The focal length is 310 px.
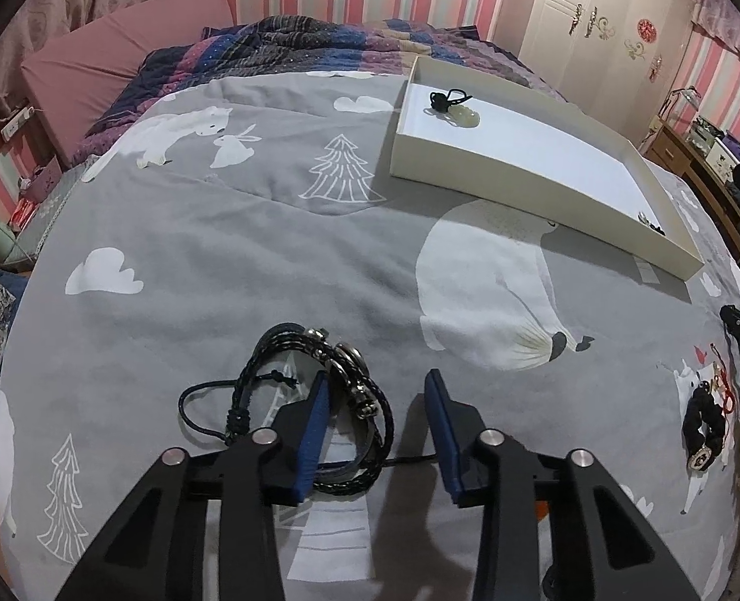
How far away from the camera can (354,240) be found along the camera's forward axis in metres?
0.169

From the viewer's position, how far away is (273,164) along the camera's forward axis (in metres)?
0.199

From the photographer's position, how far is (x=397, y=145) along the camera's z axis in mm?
178

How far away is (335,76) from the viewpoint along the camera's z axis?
0.296m

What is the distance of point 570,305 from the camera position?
16.2cm

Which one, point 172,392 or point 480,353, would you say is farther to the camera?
point 480,353

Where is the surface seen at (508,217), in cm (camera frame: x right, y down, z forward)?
(9.6, -5.8, 19.5)

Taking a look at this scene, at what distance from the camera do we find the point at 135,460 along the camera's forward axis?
9.6 centimetres

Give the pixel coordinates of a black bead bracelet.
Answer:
(703,425)

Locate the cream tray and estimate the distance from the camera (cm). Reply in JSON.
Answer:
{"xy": [528, 180], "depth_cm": 17.5}

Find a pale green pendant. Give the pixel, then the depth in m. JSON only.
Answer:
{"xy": [460, 116], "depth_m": 0.257}

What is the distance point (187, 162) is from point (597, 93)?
2902mm

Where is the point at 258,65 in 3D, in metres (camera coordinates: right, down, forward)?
(-0.442, -0.924, 0.904)

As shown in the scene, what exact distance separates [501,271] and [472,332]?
0.047m

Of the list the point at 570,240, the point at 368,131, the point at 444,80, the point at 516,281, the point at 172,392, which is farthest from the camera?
the point at 444,80

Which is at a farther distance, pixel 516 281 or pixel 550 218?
pixel 550 218

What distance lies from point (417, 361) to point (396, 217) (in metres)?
0.089

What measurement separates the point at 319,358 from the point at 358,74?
0.347 meters

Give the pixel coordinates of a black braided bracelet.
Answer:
(337, 385)

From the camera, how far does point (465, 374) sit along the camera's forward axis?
0.444 feet

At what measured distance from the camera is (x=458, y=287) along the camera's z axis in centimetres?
16.0
